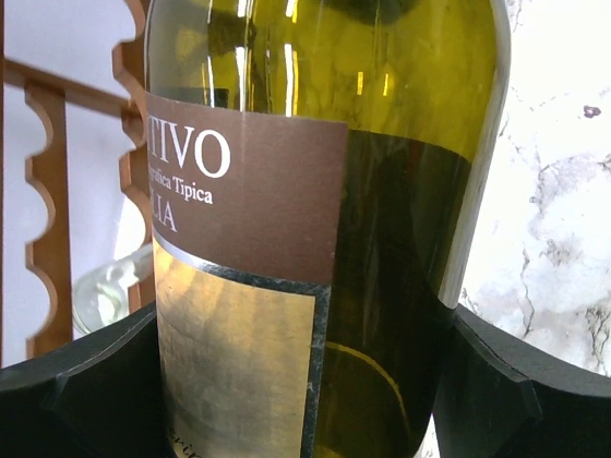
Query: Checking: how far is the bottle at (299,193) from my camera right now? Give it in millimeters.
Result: 65mm
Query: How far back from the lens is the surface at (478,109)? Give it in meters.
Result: 0.07m
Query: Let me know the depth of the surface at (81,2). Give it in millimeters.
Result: 575mm
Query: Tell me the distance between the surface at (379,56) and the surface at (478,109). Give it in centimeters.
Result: 2cm
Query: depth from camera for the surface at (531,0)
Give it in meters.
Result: 0.28m
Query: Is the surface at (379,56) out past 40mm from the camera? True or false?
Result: True
